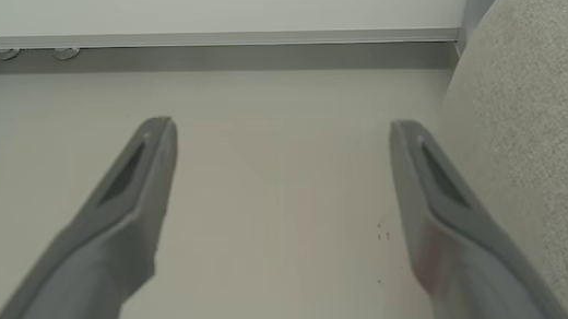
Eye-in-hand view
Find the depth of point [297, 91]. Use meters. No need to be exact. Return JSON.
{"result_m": 0.71}
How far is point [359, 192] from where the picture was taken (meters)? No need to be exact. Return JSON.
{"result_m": 0.60}
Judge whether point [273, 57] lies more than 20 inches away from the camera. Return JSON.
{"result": true}
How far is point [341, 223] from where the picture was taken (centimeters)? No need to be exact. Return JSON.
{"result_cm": 58}
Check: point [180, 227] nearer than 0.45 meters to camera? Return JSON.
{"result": false}
